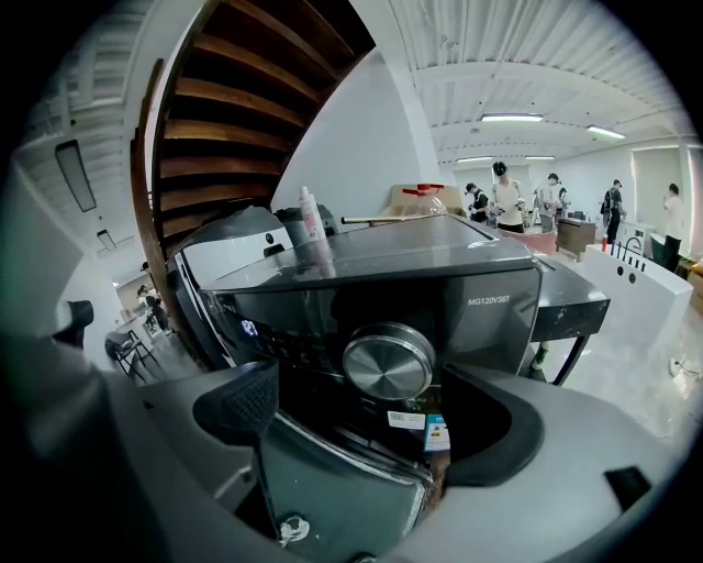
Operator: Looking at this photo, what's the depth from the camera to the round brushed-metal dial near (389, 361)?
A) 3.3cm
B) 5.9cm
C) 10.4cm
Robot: C
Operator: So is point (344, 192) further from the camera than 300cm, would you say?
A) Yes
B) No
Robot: B
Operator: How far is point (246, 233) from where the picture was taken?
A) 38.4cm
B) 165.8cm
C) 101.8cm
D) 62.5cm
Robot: D
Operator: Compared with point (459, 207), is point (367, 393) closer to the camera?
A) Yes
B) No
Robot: A
